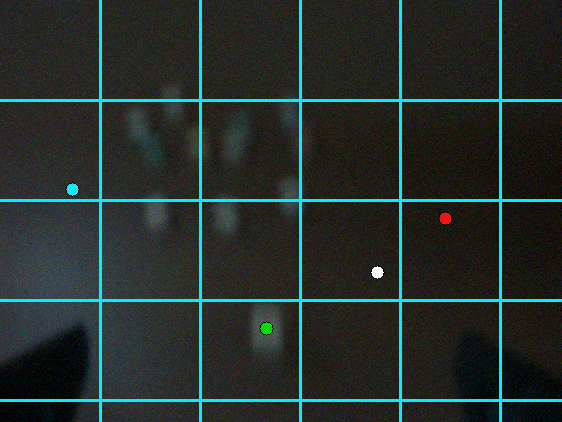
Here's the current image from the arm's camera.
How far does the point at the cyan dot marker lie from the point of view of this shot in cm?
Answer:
Its depth is about 63.0 centimeters.
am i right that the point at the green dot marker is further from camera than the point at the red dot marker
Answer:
no
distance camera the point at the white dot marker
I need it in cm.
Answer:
Roughly 53.7 centimeters from the viewpoint.
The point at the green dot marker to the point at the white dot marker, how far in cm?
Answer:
Straight line: 19.8 centimeters.
